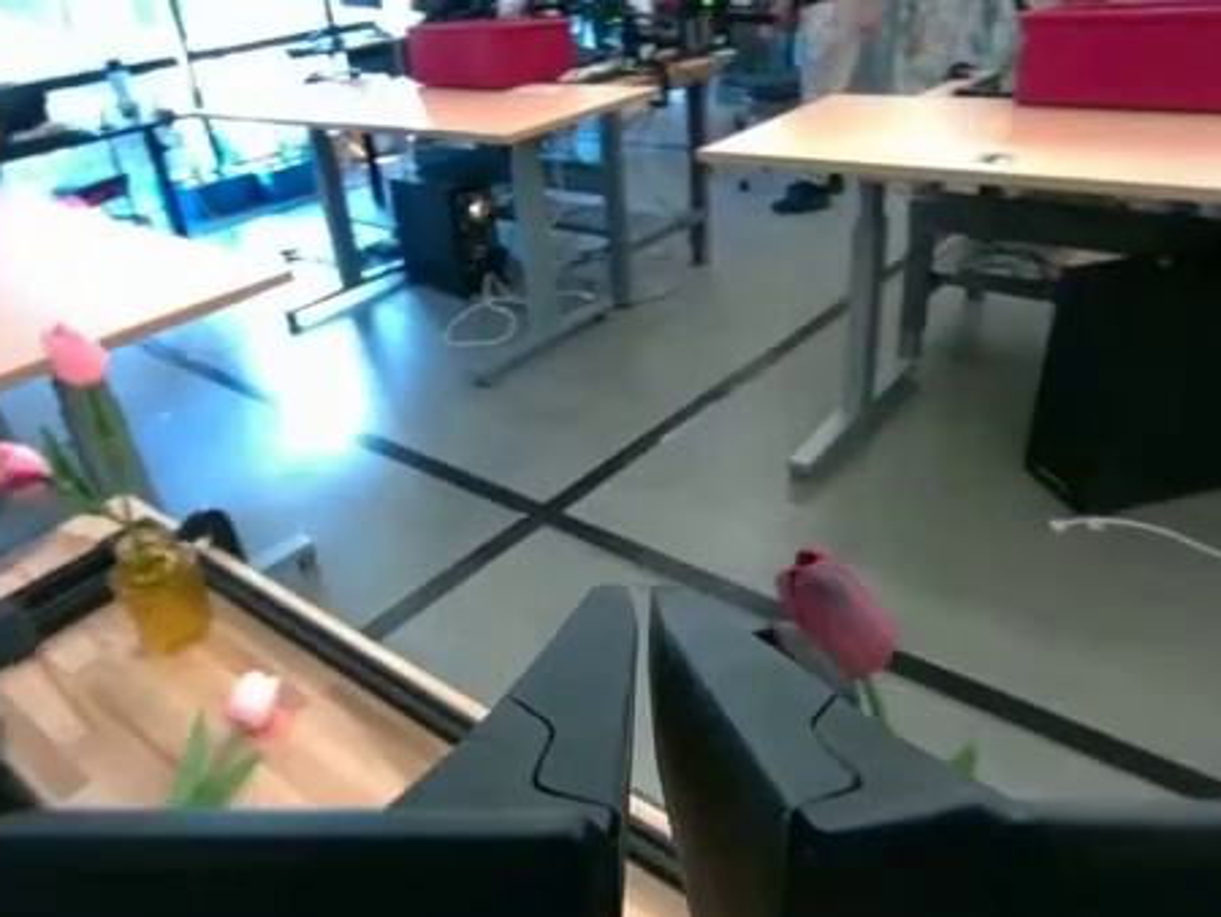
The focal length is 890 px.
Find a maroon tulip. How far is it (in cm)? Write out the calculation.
Position in the image: (839, 619)
Opposite edges: (795, 566), (887, 666)
Apparent span = √((887 - 795)² + (666 - 566)²) = 136 px
Actual span ≈ 4.6 cm
Distance from the camera = focal length · actual span / apparent span = 890 · 4.6 / 136 = 30.1 cm
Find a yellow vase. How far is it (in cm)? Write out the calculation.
Position in the image: (153, 579)
Opposite edges: (131, 529), (189, 645)
Apparent span = √((189 - 131)² + (645 - 529)²) = 130 px
Actual span ≈ 11.7 cm
Distance from the camera = focal length · actual span / apparent span = 890 · 11.7 / 130 = 80.1 cm
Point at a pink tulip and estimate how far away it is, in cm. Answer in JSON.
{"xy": [74, 351], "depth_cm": 57.2}
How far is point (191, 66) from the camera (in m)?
4.443
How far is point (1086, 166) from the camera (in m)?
1.699
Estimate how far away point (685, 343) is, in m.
3.244
